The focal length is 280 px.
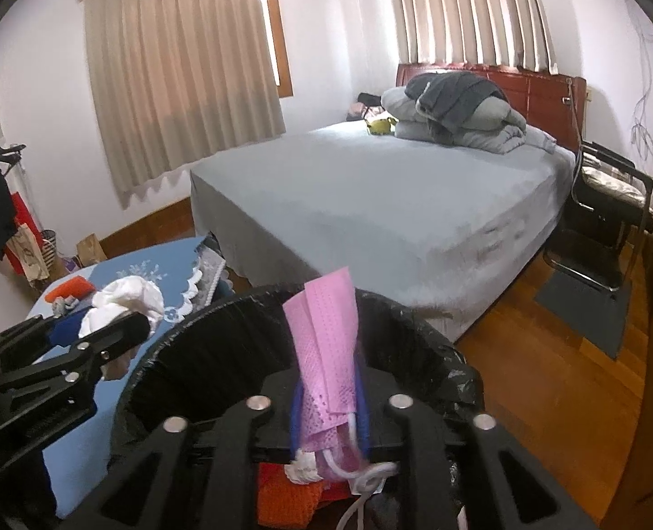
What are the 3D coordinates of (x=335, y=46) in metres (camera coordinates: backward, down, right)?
(-2.238, -2.306, 0.091)

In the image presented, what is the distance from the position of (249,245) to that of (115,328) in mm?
786

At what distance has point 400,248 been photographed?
0.477 metres

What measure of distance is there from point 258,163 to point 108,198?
60.32 inches

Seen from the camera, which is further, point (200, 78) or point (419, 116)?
point (200, 78)

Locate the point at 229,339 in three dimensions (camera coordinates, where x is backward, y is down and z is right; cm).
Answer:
(-31.3, 8.9, -11.7)

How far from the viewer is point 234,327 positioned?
0.315m

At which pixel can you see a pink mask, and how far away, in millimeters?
(328, 332), 111 millimeters

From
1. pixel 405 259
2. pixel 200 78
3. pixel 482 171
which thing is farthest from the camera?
pixel 200 78

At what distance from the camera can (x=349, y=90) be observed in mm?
2564

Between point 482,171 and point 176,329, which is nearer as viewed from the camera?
point 176,329

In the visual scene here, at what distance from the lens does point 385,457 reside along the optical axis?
0.060 metres

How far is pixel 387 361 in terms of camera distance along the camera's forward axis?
27.8 centimetres

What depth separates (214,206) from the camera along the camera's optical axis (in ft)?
4.087

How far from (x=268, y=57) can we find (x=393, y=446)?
2.643 metres

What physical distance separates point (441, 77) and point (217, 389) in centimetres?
143.9

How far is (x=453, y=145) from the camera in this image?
1.158m

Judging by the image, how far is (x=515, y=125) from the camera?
108.5 centimetres
